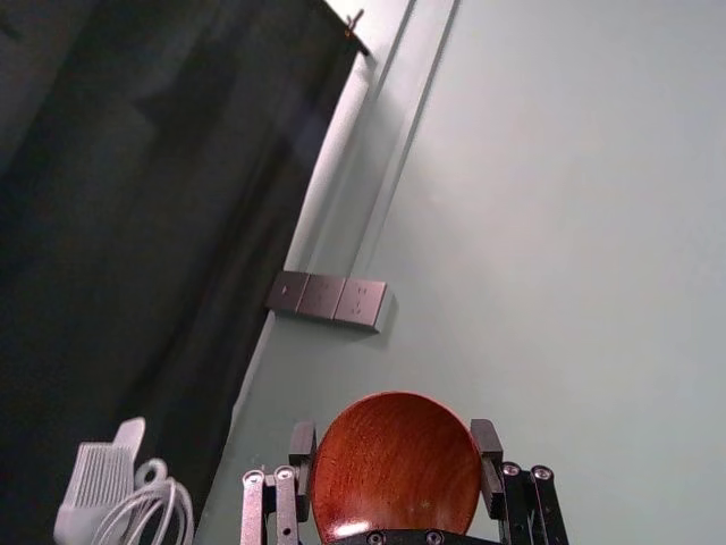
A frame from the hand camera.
Range to the spot at 64,112?
A) 69.6 cm B) 37.3 cm C) 129.8 cm
A
Which is farther out, the spot at 371,189 or the spot at 670,401?
A) the spot at 670,401 B) the spot at 371,189
B
Report the depth value at the spot at 170,147.
A) 82.0 cm B) 146.0 cm
A
Estimate the depth separation of the spot at 336,218 relative to the spot at 272,451.
A) 18.4 cm B) 32.4 cm
A
Can you tell how far the spot at 281,39 is from the camera?
A) 99.3 cm B) 54.7 cm
A
